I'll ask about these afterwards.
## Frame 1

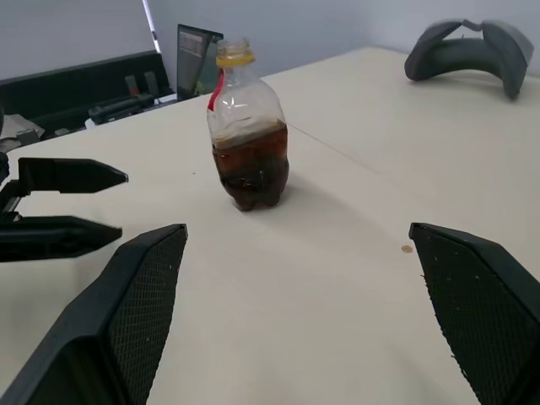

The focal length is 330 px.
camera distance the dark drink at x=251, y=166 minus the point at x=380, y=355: 10.3cm.
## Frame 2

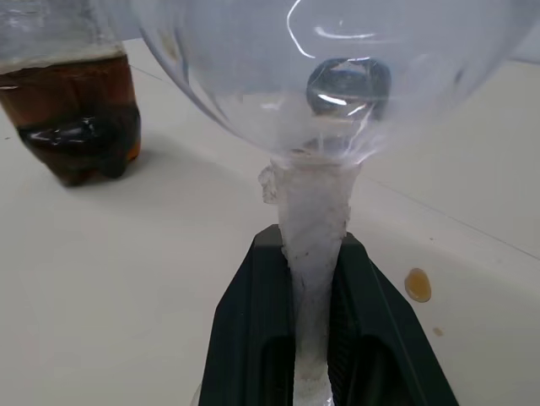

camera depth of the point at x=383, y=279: 6.9cm.
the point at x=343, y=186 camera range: 6.4cm.
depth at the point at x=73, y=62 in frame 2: 17.7cm.
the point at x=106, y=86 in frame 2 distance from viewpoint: 19.2cm.
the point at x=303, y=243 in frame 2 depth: 6.7cm.
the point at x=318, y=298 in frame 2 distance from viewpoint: 7.1cm.
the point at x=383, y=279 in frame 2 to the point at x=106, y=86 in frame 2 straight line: 18.9cm.
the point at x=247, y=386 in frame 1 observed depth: 19.9cm.
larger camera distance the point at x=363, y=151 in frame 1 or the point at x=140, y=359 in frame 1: The point at x=363, y=151 in frame 1.
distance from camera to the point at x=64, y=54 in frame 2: 17.3cm.
